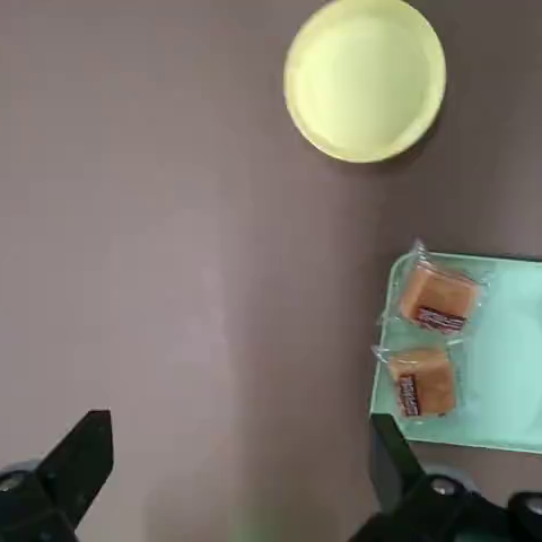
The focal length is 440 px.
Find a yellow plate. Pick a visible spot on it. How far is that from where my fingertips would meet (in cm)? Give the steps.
Where the fingertips would meet: at (243, 419), depth ≈ 15.6 cm
Yellow plate: at (366, 59), depth ≈ 52.0 cm
Ahead = object depth - fingertip depth = 52.0 - 15.6 = 36.4 cm
Right of the fingertips ≈ 12.8 cm
Down from the fingertips ≈ -31.1 cm
Distance = √(ahead² + right² + down²) = √(36.4² + 12.8² + (-31.1)²) = 49.6 cm
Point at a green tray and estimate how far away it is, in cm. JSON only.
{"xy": [526, 367], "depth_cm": 58.4}
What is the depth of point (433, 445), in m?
0.61
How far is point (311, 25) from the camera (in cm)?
50.4
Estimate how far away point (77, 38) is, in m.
0.54
